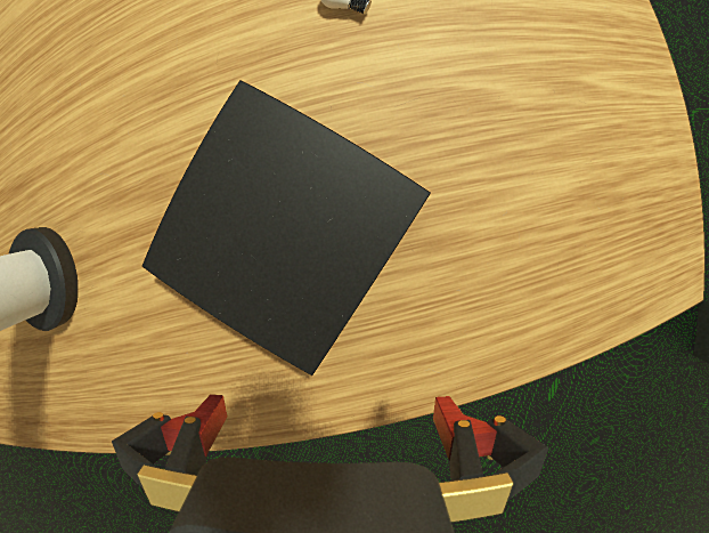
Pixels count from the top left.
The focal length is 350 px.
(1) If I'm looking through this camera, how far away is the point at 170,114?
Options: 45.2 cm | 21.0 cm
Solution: 21.0 cm
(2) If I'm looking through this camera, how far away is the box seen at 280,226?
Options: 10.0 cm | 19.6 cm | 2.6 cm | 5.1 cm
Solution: 19.6 cm
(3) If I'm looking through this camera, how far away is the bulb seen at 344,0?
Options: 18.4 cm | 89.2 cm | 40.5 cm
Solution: 18.4 cm
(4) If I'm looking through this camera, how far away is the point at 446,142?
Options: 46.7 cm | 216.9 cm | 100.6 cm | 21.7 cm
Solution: 21.7 cm
